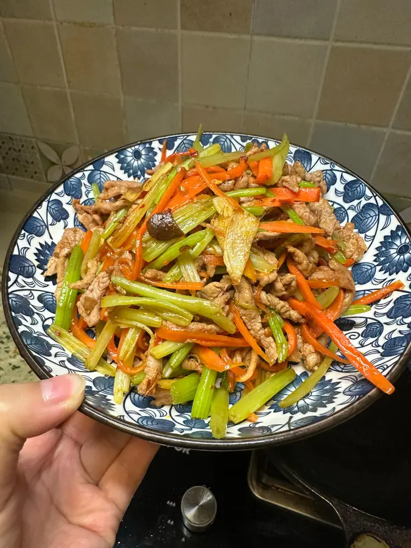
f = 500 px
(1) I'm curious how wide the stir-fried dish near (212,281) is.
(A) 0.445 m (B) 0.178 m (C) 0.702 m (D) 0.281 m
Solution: B
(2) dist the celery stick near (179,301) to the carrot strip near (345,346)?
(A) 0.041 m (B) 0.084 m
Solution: B
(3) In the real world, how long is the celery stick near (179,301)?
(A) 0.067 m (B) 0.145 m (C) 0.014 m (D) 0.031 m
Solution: A
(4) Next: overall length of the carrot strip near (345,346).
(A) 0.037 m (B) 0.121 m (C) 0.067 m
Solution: C
